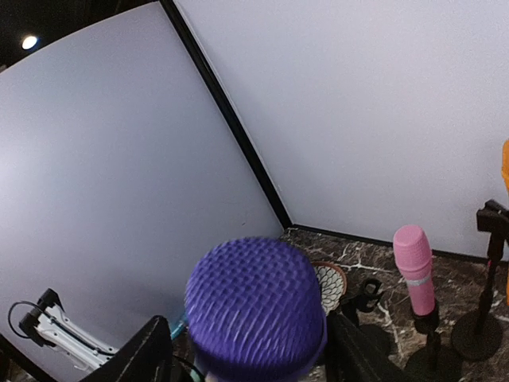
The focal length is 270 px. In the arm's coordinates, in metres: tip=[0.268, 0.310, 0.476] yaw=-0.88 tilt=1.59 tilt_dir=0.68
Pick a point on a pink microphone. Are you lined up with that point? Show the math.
Pink microphone: at (412, 251)
Going straight down, the gripper lands at: (248, 329)
Error right in the picture ≈ 0.125 m
Error up in the picture ≈ 0.138 m
Picture right, in the arm's axes = (cos(yaw), sin(yaw)) = (cos(-0.88), sin(-0.88)) = (0.637, -0.771)
Picture up, in the arm's axes = (-sin(yaw), cos(yaw)) = (0.771, 0.637)
Move = error right * picture right + error up * picture up = 0.125 * (0.637, -0.771) + 0.138 * (0.771, 0.637) = (0.186, -0.008) m
Goal = tip + move = (0.268, 0.310) + (0.186, -0.008) = (0.454, 0.302) m
Length of the move = sqrt(0.186^2 + (-0.008)^2) = 0.186 m
Lined up (within 0.02 m)? 0.186 >= 0.02, so no
